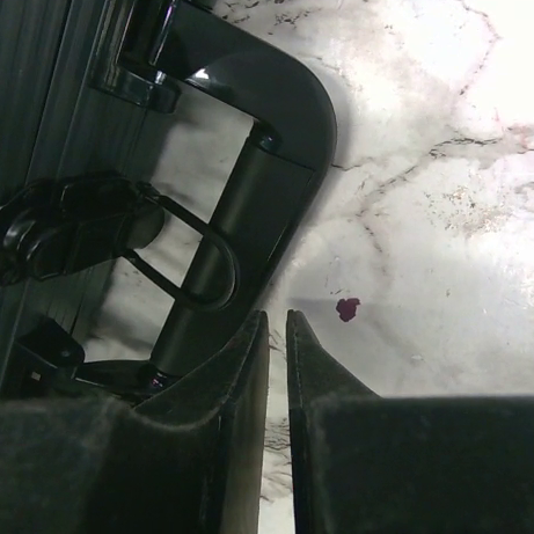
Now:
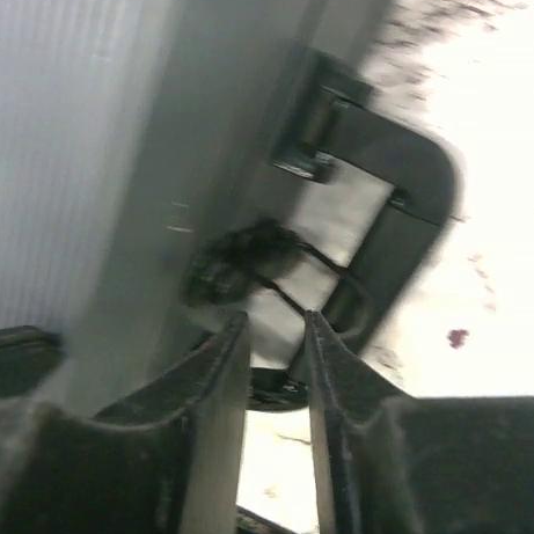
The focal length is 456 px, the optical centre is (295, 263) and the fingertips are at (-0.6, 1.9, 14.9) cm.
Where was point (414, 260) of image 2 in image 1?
[289, 214]
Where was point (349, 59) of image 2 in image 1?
out of view
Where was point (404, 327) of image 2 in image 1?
[284, 298]
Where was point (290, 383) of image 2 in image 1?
[159, 377]
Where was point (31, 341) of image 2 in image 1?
out of view
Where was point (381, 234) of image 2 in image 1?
[247, 182]
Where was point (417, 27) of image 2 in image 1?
out of view
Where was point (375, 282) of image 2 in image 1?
[245, 241]
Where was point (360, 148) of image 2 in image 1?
[203, 65]
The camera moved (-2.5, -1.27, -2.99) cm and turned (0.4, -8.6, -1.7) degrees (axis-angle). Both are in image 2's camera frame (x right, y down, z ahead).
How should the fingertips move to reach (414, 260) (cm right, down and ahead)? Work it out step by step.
Same point in image 1: (289, 214)
Lens distortion: small
With the camera's turn undone = (289, 214) rotated by (-0.4, 8.6, 1.7) degrees = (359, 218)
Shift in x = 359 - 414 = -55 px
Pixels from centre = 359 - 295 = 64 px
Depth = (focal length · move right - pixels from centre · move ahead) / shift = (456 · (-2.5) - 64 · (-2.99)) / (-55) = (-1140 - (-191.36)) / (-55) = -948.64 / (-55) = 17.2 cm
Right of the camera = (x - centre x) · depth / focal length = (414 - 295) · 17.2 / 456 = 4.5 cm
Down from the camera = (y - centre y) · depth / focal length = (260 - 263) · 17.2 / 456 = -0.1 cm
Offset = (right, down, depth) - fingertips = (4.5, -0.1, 17.2) - (-0.6, 1.9, 14.9) = (5.1, -2.0, 2.3) cm
Between the fingers? no
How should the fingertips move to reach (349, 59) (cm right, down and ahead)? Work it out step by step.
Same point in image 1: out of view, so can't triangulate
Depth ≈ 16.2 cm
Right of the camera = (x - centre x) · depth / focal length = (349 - 295) · 16.2 / 456 = 1.9 cm
Down from the camera = (y - centre y) · depth / focal length = (59 - 263) · 16.2 / 456 = -7.2 cm
Offset = (right, down, depth) - fingertips = (1.9, -7.2, 16.2) - (-0.6, 1.9, 14.9) = (2.5, -9.1, 1.3) cm
Between the fingers? no
